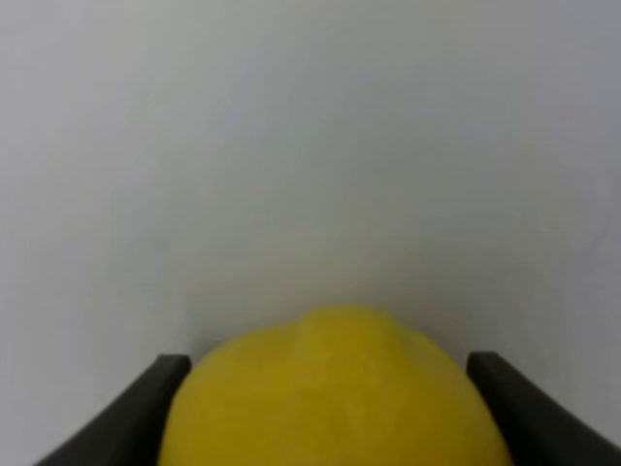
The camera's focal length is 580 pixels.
how far away is the lemon near 334,397 from the camera in this shot
Answer: Around 8.6 centimeters.
how far away is the spot at pixel 359,169 from the camera in this shot
Answer: Around 11.8 centimeters.
how far away is the spot at pixel 495,75 from the camera in this shot
Answer: Around 11.3 centimeters.
how far away is the spot at pixel 579,436 from the camera in this shot
Answer: Around 8.5 centimeters.
